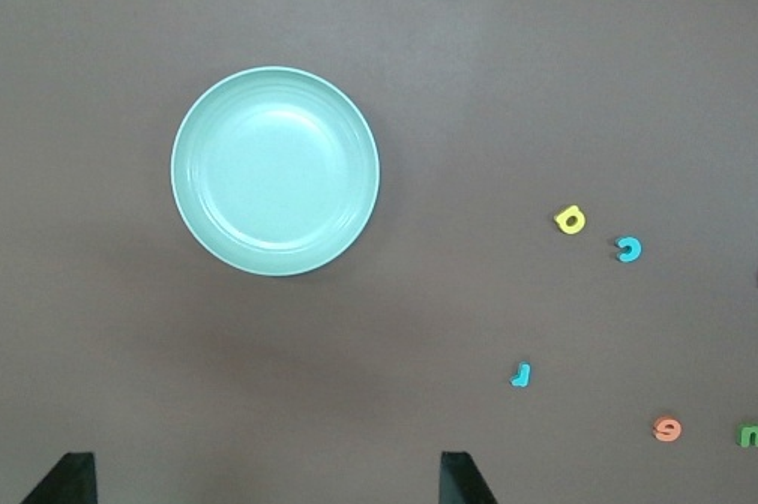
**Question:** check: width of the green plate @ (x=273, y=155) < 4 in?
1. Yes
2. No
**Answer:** 2

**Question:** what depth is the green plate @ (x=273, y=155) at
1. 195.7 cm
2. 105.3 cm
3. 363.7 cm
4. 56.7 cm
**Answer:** 4

